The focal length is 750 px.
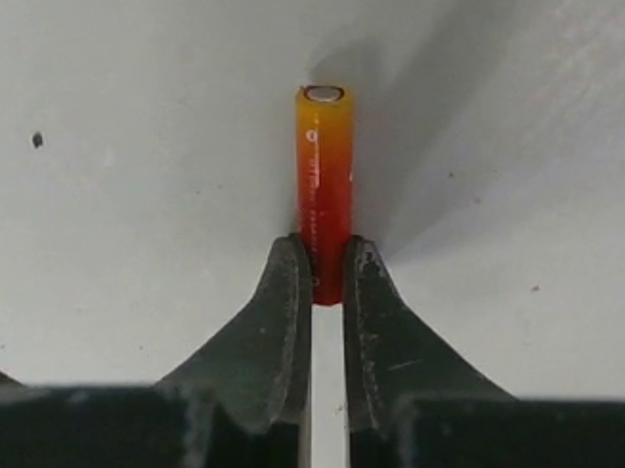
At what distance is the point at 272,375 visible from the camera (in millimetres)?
84

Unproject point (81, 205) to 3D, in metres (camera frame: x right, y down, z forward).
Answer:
(-0.047, -0.006, 0.152)

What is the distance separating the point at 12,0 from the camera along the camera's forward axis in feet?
0.426

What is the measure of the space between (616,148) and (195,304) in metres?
0.091

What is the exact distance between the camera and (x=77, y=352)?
175mm

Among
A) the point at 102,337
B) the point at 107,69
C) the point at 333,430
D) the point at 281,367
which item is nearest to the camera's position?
the point at 281,367

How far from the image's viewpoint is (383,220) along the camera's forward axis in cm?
14.7

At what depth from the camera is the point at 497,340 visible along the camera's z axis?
161 millimetres

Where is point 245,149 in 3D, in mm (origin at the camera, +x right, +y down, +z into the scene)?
(-13, -16, 142)

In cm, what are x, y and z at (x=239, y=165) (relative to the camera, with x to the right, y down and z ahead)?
(-1.4, -1.3, 14.4)

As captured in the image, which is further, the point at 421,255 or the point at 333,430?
the point at 421,255

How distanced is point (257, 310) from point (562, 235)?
2.74 inches

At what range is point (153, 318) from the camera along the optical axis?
6.56 inches

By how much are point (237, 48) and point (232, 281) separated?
5.1cm

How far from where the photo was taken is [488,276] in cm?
15.2

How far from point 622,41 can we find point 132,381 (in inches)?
5.03

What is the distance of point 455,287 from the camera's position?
0.154 m

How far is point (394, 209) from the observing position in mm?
145

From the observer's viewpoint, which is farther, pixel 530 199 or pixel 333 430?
pixel 530 199

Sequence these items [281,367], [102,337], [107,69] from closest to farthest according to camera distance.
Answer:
1. [281,367]
2. [107,69]
3. [102,337]

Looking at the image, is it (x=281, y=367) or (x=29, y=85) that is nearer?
(x=281, y=367)

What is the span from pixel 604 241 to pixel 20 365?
13.3 centimetres
